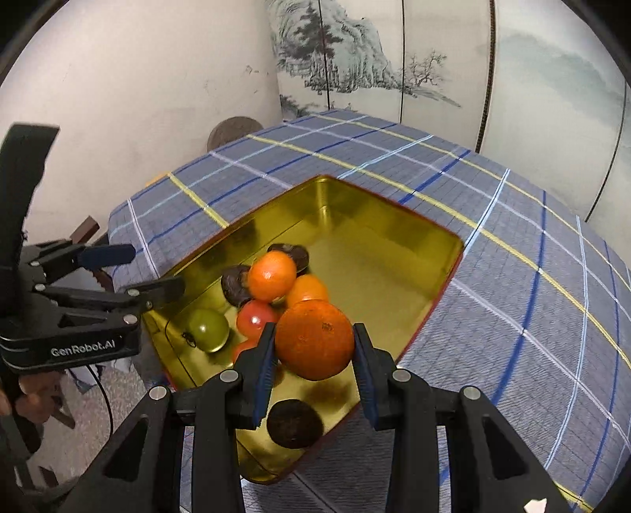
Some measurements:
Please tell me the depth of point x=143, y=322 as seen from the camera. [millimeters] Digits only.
151
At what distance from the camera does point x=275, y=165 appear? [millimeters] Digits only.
395
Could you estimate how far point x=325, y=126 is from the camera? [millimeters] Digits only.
532
